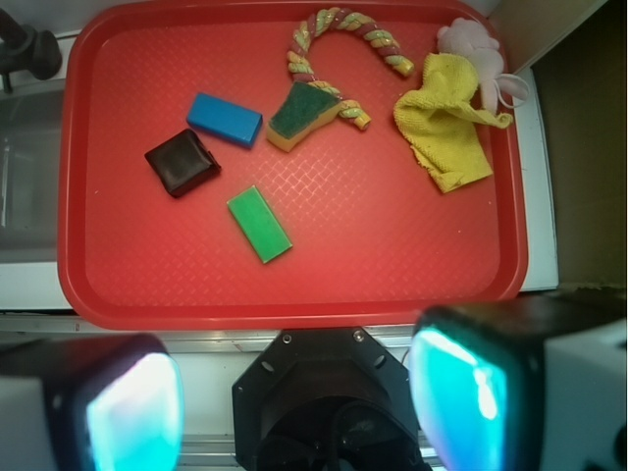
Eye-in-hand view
Determine whether the blue block near (225, 120) is wider than 1.7in. (Y/N)
N.
From where this photo was taken, how far away is the red tray near (88, 285), in inches? Round it. Digits only.
11
How much distance separates the camera from the green block near (258, 225), in inches? Round it. Digits only.
11
